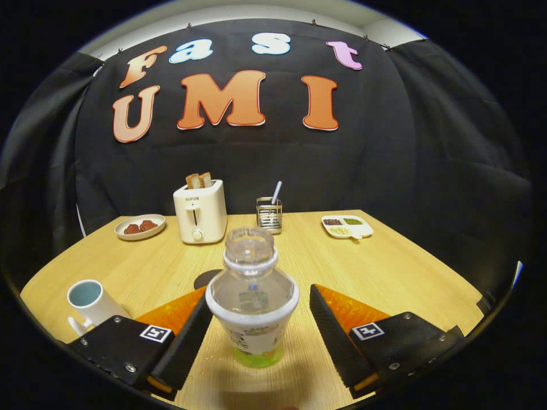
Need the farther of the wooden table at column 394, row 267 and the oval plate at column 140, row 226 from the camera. The oval plate.
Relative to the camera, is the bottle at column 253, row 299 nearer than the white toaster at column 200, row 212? Yes.
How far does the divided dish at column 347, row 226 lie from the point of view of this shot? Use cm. About 53 cm.
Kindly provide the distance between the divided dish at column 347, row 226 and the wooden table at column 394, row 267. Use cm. About 23 cm.
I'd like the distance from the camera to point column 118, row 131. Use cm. About 59 cm.
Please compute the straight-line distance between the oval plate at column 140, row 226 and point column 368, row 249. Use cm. About 70 cm.
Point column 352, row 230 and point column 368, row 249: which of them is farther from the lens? Point column 352, row 230.
